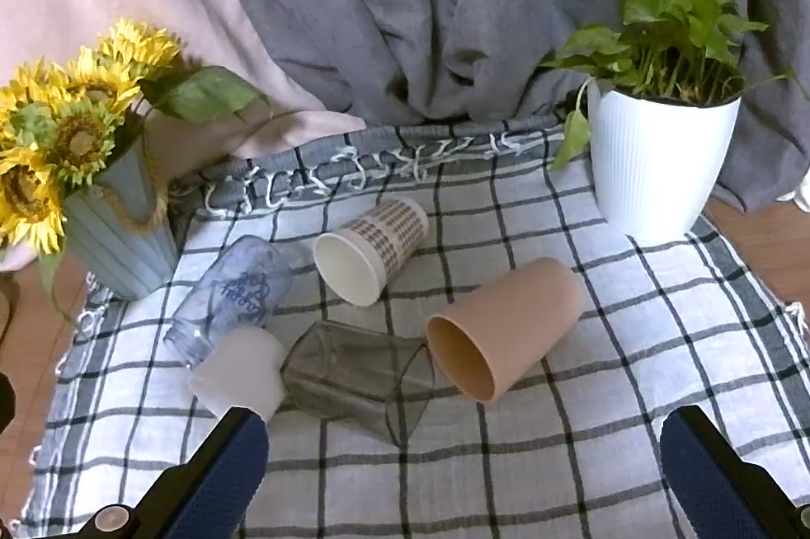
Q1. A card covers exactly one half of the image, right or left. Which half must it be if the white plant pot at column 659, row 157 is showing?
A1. left

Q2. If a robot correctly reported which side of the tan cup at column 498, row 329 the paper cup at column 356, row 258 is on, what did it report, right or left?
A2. left

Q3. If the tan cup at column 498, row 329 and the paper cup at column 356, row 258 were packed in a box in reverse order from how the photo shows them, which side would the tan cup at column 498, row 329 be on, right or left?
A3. left

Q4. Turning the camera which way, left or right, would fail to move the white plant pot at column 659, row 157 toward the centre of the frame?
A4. left

